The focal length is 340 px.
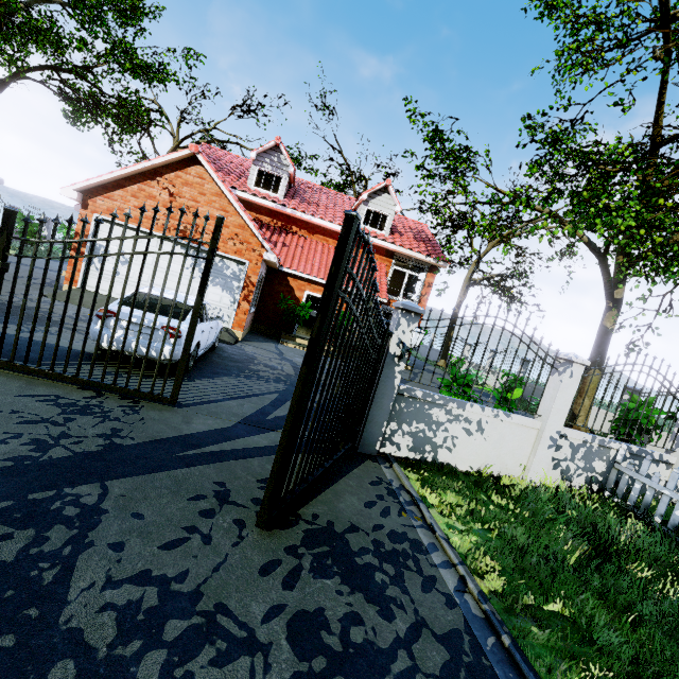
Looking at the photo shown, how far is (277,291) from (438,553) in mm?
14094

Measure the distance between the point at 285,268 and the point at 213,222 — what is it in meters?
4.58

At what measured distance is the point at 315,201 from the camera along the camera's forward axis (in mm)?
19312

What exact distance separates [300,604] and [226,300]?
11.1 meters

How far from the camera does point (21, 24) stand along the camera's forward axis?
13.8 metres

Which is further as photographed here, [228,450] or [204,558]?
[228,450]

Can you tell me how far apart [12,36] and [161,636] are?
23007 mm

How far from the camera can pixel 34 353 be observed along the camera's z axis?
567 cm

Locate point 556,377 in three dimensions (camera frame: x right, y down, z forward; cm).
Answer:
(400, 69, 626)

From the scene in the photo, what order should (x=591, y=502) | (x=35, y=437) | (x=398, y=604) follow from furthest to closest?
(x=591, y=502) → (x=35, y=437) → (x=398, y=604)

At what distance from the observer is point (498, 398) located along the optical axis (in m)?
6.98

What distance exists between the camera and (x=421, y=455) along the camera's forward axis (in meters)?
6.00

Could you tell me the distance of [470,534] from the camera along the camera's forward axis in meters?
4.23

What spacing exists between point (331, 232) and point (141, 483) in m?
16.8

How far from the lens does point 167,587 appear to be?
91.9 inches

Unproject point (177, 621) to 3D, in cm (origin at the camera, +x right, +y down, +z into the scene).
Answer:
(-102, 177, 214)

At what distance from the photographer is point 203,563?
2607 millimetres

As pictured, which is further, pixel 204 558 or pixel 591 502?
pixel 591 502

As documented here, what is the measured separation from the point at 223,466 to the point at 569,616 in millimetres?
3855

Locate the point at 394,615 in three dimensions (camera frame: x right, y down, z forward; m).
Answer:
(0.43, 2.16, 2.66)

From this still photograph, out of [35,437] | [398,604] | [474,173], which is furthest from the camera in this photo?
[474,173]

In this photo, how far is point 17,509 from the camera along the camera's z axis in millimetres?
2590

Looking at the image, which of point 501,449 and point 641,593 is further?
point 501,449
